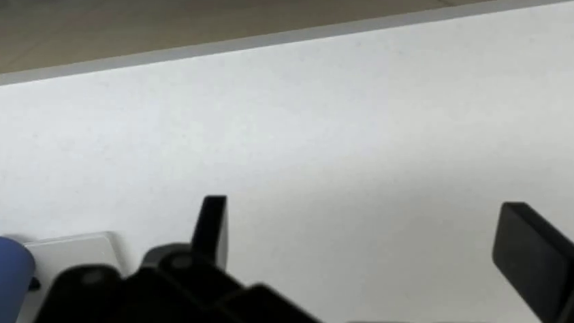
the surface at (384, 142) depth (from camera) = 17.9 in
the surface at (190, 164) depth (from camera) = 17.7 in
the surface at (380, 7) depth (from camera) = 21.7 in
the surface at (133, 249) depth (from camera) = 19.1 in
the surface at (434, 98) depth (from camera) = 17.4 in
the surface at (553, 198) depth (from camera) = 19.6 in
